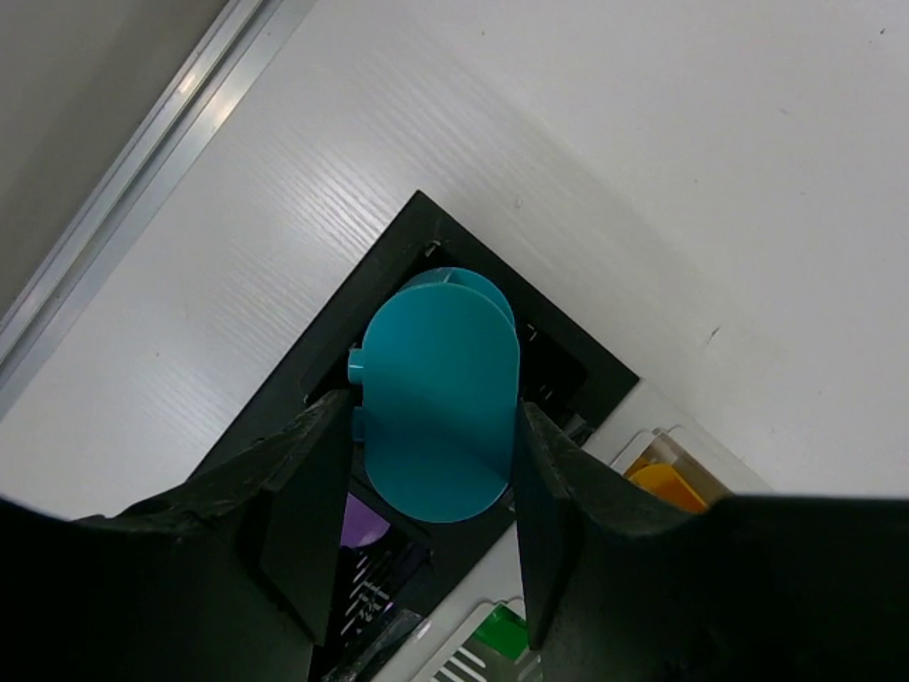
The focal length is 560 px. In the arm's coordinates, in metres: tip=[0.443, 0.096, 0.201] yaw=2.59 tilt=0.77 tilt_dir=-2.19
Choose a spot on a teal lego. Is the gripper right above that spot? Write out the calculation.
Teal lego: pixel (438, 399)
Where the gripper would land: (431, 408)
Gap right in the image ≈ 0.002 m
Gap up in the image ≈ 0.004 m
Image right, in the arm's axes = (cos(yaw), sin(yaw)) = (cos(2.59), sin(2.59)) = (-0.852, 0.524)
Image up, in the arm's axes = (-sin(yaw), cos(yaw)) = (-0.524, -0.852)
Move = gap right × image right + gap up × image up = 0.002 × (-0.852, 0.524) + 0.004 × (-0.524, -0.852) = (-0.004, -0.002) m
New position = tip + move = (0.443, 0.096) + (-0.004, -0.002) = (0.439, 0.094) m
Length of the move = √((-0.004)² + (-0.002)²) = 0.004 m
Lined up (within 0.02 m)? 0.004 < 0.02, so yes
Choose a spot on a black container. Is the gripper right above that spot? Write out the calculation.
Black container: pixel (428, 213)
Where the gripper would land: (431, 408)
Gap right in the image ≈ 0.000 m
Gap up in the image ≈ 0.057 m
Image right, in the arm's axes = (cos(yaw), sin(yaw)) = (cos(2.59), sin(2.59)) = (-0.852, 0.524)
Image up, in the arm's axes = (-sin(yaw), cos(yaw)) = (-0.524, -0.852)
Move = gap right × image right + gap up × image up = 0.000 × (-0.852, 0.524) + 0.057 × (-0.524, -0.852) = (-0.030, -0.049) m
New position = tip + move = (0.443, 0.096) + (-0.030, -0.049) = (0.413, 0.047) m
Length of the move = √((-0.030)² + (-0.049)²) = 0.057 m
Lined up (within 0.02 m)? 0.057 ≥ 0.02, so no
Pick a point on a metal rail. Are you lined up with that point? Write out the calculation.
Metal rail: pixel (129, 213)
Where the gripper would land: (431, 408)
Gap right in the image ≈ -0.174 m
Gap up in the image ≈ 0.074 m
Image right, in the arm's axes = (cos(yaw), sin(yaw)) = (cos(2.59), sin(2.59)) = (-0.852, 0.524)
Image up, in the arm's axes = (-sin(yaw), cos(yaw)) = (-0.524, -0.852)
Move = gap right × image right + gap up × image up = -0.174 × (-0.852, 0.524) + 0.074 × (-0.524, -0.852) = (0.109, -0.154) m
New position = tip + move = (0.443, 0.096) + (0.109, -0.154) = (0.552, -0.058) m
Length of the move = √(0.109² + (-0.154)²) = 0.189 m
Lined up (within 0.02 m)? 0.189 ≥ 0.02, so no
